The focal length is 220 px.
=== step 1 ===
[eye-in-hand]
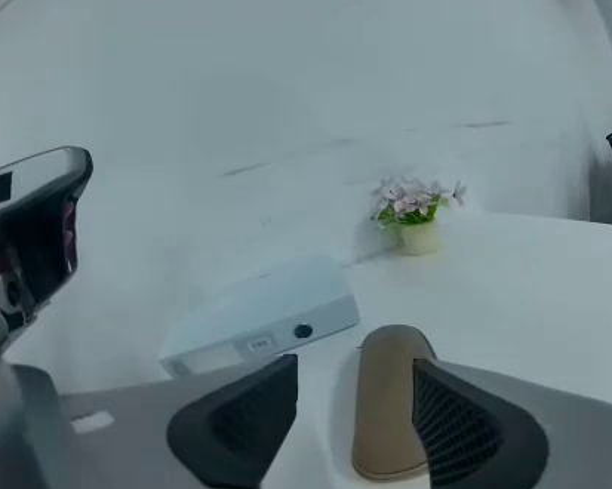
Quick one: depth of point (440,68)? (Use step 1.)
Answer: ~50.2 cm
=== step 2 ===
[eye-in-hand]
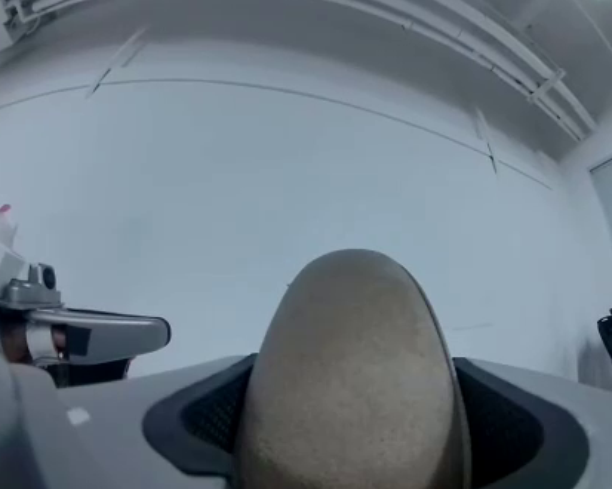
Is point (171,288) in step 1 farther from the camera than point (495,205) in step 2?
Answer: No
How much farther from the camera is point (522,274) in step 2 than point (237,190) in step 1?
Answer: 33.0 cm
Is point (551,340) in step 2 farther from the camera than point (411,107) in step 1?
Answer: Yes
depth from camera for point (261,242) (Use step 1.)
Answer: ~53.2 cm
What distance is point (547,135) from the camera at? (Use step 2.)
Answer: ~132.1 cm
